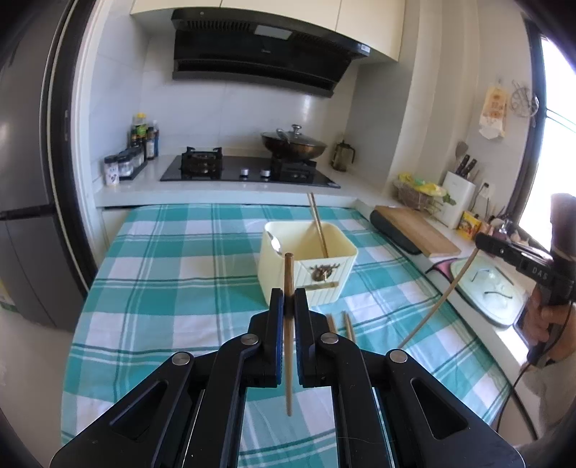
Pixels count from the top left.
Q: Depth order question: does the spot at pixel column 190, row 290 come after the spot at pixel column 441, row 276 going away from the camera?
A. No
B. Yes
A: A
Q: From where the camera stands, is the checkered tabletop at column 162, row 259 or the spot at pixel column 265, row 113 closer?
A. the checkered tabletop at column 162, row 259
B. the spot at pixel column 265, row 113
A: A
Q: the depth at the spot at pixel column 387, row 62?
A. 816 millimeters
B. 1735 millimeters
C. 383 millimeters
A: A
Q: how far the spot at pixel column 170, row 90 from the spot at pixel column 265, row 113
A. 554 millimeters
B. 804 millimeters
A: A
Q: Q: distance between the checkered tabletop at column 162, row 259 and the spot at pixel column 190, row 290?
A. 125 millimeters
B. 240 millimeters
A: A
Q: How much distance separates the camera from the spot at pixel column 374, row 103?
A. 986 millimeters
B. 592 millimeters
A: A
